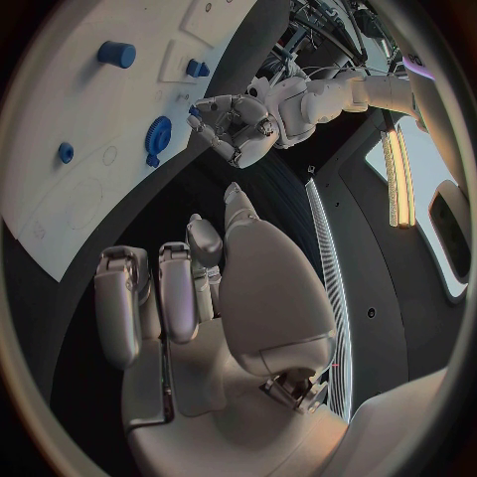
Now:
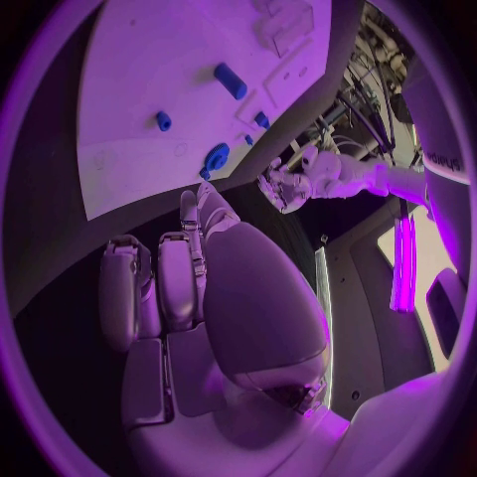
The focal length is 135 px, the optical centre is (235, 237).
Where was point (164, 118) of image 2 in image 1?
[64, 149]
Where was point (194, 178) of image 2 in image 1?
[143, 171]
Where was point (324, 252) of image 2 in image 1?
[314, 183]
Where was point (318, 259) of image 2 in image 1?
[309, 192]
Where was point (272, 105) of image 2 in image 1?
[205, 47]
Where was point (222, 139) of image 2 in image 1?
[155, 114]
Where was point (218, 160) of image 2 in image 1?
[159, 138]
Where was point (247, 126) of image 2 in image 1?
[182, 84]
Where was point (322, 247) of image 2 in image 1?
[311, 179]
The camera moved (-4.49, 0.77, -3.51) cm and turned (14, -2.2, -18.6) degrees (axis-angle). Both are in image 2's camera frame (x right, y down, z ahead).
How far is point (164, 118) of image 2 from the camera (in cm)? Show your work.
Match in image 1: (64, 149)
Lens distortion: too large to triangulate
Depth ≈ 10.3 cm
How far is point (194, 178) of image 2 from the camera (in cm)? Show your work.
Match in image 1: (143, 171)
Lens distortion: too large to triangulate
Depth ≈ 28.1 cm
